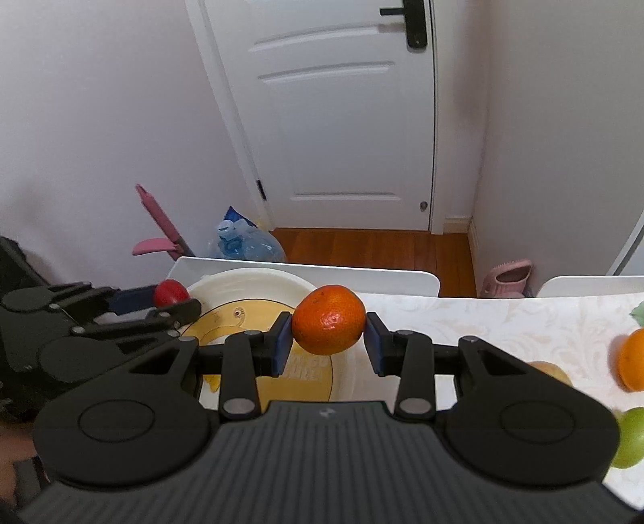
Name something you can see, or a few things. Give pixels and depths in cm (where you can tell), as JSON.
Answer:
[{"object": "brownish apple", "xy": [552, 373]}, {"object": "red fruit", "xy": [171, 292], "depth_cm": 20.6}, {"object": "white door", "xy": [342, 101], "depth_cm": 97.1}, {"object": "water jug", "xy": [246, 242]}, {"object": "patterned tablecloth", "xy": [483, 323], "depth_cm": 23.7}, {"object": "green fruit", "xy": [632, 435]}]

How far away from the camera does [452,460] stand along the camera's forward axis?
1.56 inches

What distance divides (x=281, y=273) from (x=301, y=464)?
235 mm

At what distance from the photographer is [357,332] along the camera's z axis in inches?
5.06

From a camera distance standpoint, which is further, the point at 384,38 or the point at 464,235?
the point at 464,235

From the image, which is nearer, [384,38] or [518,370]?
[518,370]

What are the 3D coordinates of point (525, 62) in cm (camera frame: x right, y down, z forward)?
(46.6, -43.6, 48.1)

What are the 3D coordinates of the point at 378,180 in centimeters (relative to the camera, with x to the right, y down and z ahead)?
(21.6, -28.3, 119.6)

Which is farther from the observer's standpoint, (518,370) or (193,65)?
(193,65)

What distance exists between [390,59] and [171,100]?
728 millimetres

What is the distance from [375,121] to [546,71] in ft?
2.20

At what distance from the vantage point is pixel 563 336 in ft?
0.68

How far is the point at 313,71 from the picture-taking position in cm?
90.3

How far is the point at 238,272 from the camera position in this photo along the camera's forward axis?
0.925 ft

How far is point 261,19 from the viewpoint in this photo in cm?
78.0

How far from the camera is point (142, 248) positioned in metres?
0.46

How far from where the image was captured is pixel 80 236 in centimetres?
54.5

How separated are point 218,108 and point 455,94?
89.0 cm
